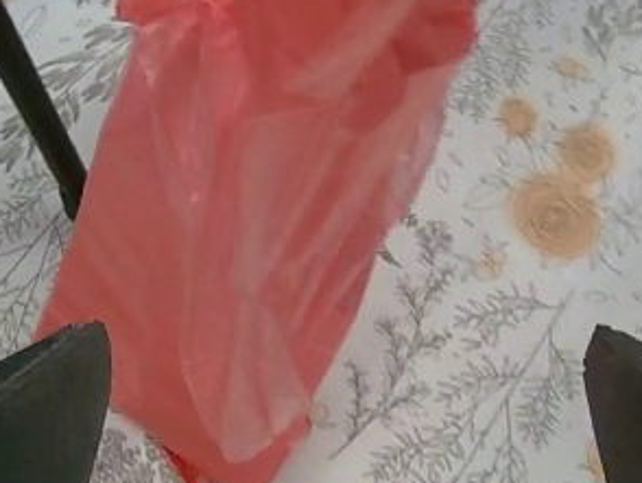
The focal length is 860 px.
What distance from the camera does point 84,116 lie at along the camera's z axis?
15.93 inches

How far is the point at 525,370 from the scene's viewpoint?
378 mm

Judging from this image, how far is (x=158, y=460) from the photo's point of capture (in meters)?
0.348

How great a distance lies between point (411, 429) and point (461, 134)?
14.9cm

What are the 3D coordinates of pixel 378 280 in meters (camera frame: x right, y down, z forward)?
(0.026, 0.018, 0.387)

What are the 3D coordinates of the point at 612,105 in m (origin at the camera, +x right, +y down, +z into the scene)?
(0.152, -0.070, 0.439)

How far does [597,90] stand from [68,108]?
0.869ft

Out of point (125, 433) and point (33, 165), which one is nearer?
point (125, 433)

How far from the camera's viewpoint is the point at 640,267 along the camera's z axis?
404 mm

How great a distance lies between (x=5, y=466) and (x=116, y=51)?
34.1 cm

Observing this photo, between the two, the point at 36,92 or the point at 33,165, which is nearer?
the point at 36,92

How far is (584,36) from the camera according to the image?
454 mm

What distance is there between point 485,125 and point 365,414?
15.8cm

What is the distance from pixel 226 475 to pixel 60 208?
0.141 meters

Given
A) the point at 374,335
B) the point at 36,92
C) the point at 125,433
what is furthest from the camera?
the point at 374,335

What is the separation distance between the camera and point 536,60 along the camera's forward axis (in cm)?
44.5

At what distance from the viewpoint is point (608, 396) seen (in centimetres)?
13.5

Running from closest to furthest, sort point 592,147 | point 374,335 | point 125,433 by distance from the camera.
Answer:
1. point 125,433
2. point 374,335
3. point 592,147

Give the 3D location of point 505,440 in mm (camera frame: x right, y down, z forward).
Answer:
(79, 85, 365)

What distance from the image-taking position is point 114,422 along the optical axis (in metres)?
0.351

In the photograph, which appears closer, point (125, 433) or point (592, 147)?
point (125, 433)

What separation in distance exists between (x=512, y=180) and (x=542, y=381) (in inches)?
3.92

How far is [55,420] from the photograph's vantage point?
4.87 inches
